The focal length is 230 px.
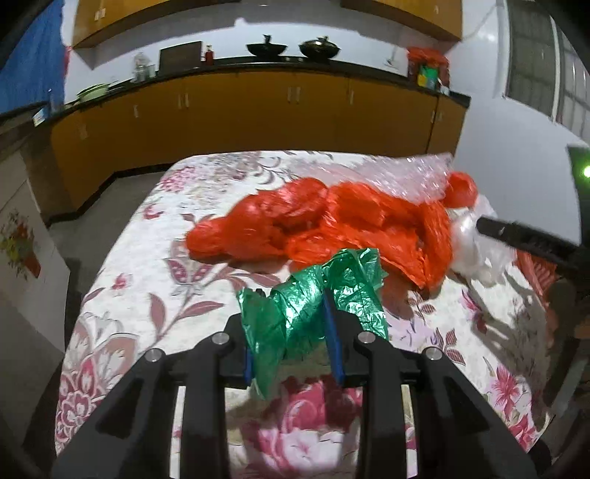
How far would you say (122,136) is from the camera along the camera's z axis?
1243mm

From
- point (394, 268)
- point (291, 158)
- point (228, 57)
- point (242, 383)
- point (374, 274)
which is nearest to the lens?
point (242, 383)

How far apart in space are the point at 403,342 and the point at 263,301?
0.12 metres

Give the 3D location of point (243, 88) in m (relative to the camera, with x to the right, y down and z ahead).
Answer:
(-0.325, -0.994, 1.218)

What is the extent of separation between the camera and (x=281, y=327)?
9.6 cm

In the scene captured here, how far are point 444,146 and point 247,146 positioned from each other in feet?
5.51

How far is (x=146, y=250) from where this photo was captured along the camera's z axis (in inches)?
8.23

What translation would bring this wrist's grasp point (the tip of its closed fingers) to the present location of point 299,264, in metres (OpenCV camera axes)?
(0.006, -0.016, 0.049)

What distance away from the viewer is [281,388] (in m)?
0.12

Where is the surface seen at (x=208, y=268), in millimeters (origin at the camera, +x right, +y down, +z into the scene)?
(-78, 25, 198)

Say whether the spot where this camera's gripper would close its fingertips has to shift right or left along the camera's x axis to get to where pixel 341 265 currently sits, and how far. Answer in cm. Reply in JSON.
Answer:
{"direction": "right", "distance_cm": 2.8}

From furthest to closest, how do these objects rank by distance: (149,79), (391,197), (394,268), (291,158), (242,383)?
(149,79), (291,158), (391,197), (394,268), (242,383)

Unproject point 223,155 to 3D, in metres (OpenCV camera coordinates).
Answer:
(-0.133, -0.163, 0.398)

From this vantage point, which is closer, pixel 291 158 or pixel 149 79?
pixel 291 158

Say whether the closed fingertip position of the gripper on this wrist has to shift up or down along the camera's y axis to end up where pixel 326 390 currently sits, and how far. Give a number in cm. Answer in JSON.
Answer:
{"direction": "down", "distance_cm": 6.2}

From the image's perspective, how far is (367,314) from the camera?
4.47 inches

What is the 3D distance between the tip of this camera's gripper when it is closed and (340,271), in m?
0.03

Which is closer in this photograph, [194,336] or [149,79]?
[194,336]

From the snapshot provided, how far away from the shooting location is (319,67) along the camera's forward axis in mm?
1161

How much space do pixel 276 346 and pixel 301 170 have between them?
1.051 ft

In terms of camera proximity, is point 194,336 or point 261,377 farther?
point 194,336

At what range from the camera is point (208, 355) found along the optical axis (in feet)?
0.21

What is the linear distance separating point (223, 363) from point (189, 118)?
1.66 meters

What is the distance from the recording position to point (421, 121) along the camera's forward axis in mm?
1424

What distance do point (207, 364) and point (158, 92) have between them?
1745 mm

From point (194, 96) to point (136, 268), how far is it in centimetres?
150.0

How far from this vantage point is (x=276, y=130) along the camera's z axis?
144.2 cm
